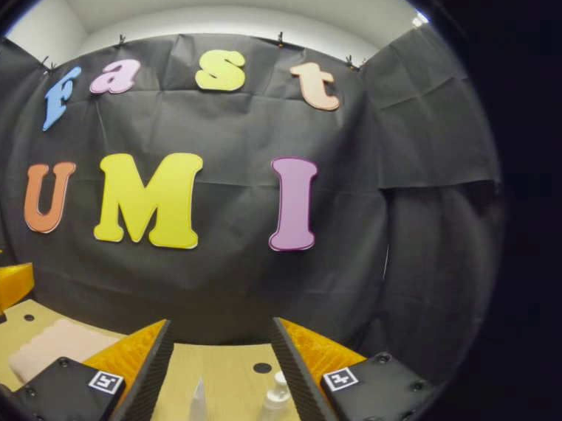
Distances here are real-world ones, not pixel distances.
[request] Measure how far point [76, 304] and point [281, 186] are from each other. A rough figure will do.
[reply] Straight line: 87 cm.
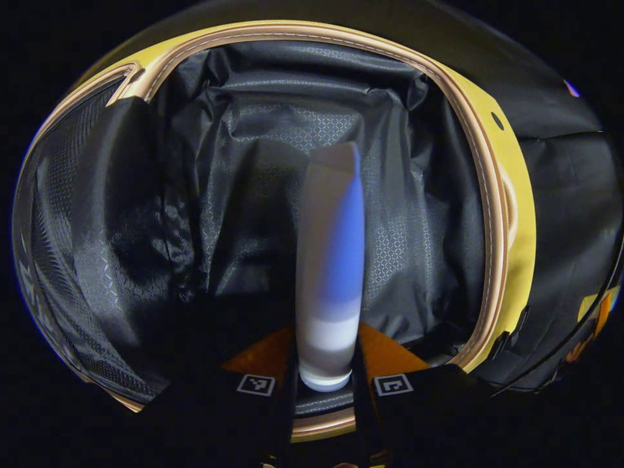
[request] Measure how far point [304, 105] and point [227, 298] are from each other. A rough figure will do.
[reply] Straight line: 17 cm.
